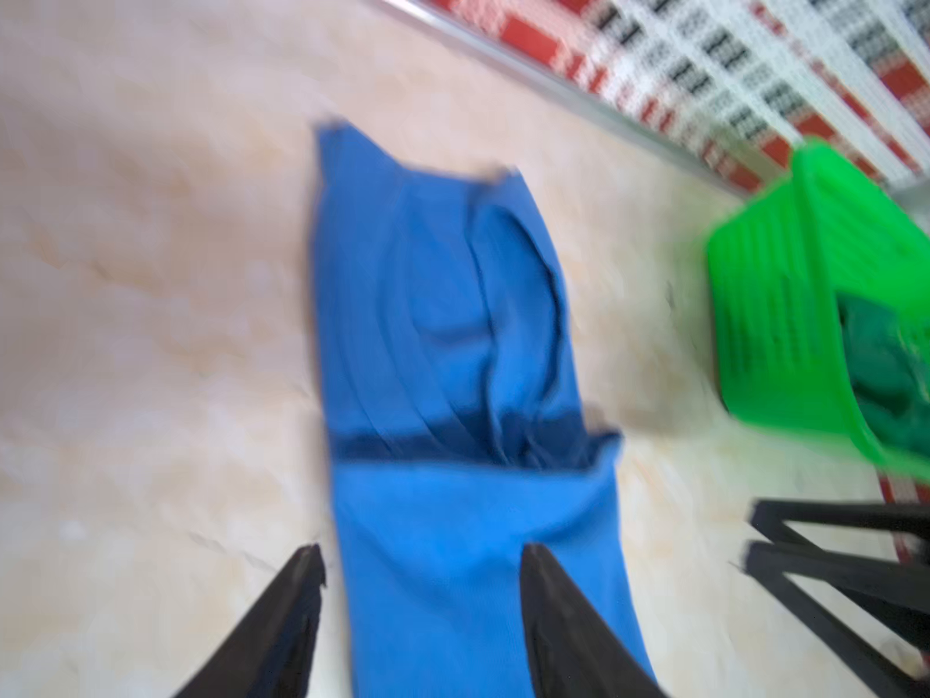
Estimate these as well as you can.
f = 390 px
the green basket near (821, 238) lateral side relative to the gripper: right
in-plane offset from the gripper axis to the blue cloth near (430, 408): 0.9cm to the right, then 4.1cm down
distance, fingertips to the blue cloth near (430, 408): 12.8cm
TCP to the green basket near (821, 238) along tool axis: 23.6cm
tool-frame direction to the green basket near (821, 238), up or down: up
